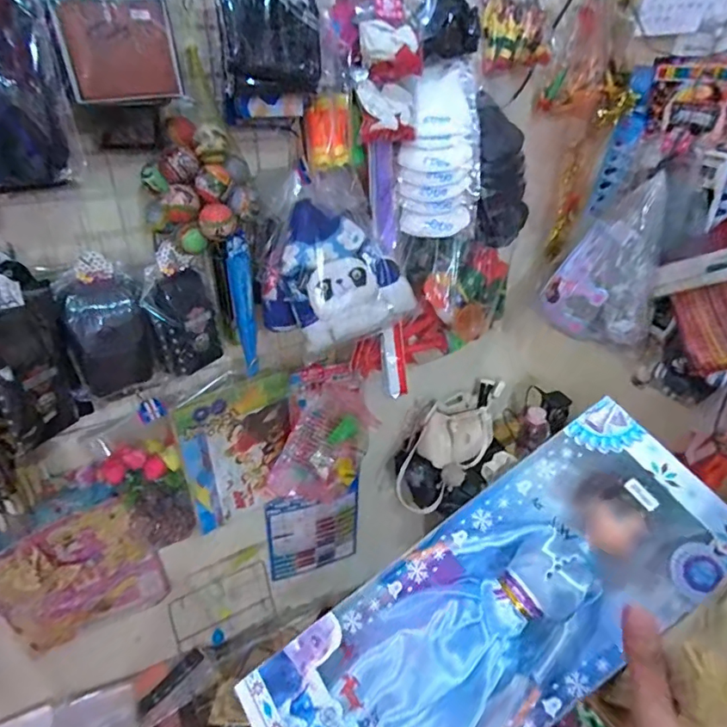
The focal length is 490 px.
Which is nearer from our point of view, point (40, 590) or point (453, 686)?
point (453, 686)

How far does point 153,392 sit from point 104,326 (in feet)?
0.618

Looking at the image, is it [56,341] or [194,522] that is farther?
[194,522]

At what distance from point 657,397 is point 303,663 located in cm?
115.5

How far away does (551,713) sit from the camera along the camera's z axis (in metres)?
0.290

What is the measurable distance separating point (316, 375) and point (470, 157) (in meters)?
0.523

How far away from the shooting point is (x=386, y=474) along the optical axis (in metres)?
1.432

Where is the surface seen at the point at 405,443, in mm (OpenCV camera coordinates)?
(110, 211, 1312)

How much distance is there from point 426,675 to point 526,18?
102.4 cm

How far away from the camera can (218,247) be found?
2.519ft

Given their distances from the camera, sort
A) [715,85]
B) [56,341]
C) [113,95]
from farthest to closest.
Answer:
[715,85], [56,341], [113,95]

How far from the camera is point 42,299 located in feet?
2.194

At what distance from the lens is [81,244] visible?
2.439 ft

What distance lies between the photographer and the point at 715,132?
2.973ft

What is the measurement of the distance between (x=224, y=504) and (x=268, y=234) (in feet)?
1.899

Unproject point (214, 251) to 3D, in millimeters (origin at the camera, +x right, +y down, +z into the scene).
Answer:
(-240, -180, 780)

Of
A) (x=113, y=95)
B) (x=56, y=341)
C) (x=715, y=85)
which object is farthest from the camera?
(x=715, y=85)

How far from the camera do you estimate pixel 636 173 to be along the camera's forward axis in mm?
1048

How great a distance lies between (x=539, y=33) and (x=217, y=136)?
0.646 metres

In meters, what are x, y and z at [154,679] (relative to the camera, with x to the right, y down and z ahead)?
(-0.529, 0.797, 1.242)

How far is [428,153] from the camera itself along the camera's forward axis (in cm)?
84.3

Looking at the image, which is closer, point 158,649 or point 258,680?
point 258,680

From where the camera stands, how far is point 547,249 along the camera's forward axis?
122.0 centimetres
